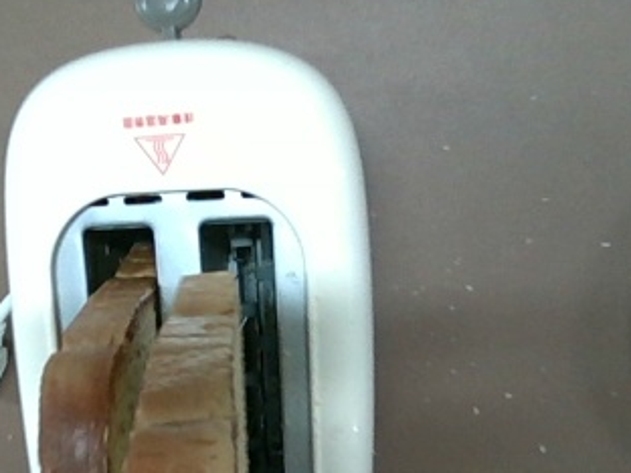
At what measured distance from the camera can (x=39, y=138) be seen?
265mm

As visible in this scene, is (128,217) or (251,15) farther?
(251,15)

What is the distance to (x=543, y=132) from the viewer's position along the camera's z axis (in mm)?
422

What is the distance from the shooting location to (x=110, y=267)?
0.944 ft

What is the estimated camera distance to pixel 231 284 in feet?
0.770

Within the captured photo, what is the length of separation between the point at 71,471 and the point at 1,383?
0.269m

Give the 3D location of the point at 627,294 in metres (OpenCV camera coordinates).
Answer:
(0.164, 0.032, 0.427)

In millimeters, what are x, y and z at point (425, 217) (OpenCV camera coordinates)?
(57, -9, 427)

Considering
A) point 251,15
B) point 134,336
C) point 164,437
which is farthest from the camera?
point 251,15

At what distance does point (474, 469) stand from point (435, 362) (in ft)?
0.217

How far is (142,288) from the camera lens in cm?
26.8

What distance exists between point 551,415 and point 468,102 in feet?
0.572

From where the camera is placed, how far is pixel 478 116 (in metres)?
0.423

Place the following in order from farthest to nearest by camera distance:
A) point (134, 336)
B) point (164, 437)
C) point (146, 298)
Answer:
point (146, 298) > point (134, 336) > point (164, 437)

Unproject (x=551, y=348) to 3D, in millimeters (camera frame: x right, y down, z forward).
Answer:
(126, 61, 431)

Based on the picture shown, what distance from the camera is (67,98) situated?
264mm

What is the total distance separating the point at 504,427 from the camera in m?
0.434

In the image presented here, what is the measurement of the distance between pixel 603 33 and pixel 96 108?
0.891 ft

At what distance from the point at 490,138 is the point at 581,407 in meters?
0.154

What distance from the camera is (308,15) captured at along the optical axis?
0.421 metres

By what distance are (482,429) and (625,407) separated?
77 mm

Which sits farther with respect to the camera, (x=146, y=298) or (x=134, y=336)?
(x=146, y=298)

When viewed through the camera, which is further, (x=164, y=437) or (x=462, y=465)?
(x=462, y=465)
